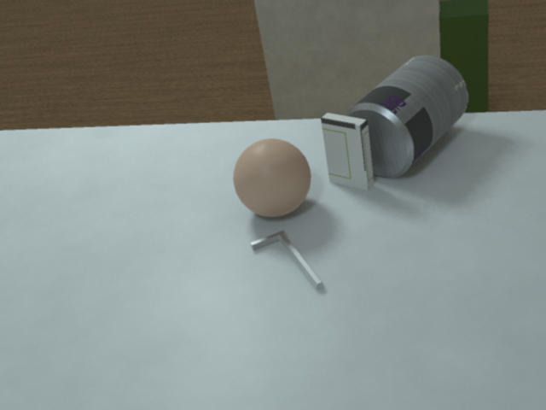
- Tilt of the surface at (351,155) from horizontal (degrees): 90
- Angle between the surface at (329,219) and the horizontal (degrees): 0
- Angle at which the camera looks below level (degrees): 34
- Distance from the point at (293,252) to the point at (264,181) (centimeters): 6.2
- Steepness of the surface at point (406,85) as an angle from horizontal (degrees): 14
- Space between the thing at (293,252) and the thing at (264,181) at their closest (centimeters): 1.5
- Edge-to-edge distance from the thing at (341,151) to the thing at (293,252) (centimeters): 8.3
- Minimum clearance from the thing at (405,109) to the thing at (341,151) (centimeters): 1.0
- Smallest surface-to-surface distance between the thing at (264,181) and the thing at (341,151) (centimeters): 2.5
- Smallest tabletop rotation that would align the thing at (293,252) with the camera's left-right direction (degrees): 67
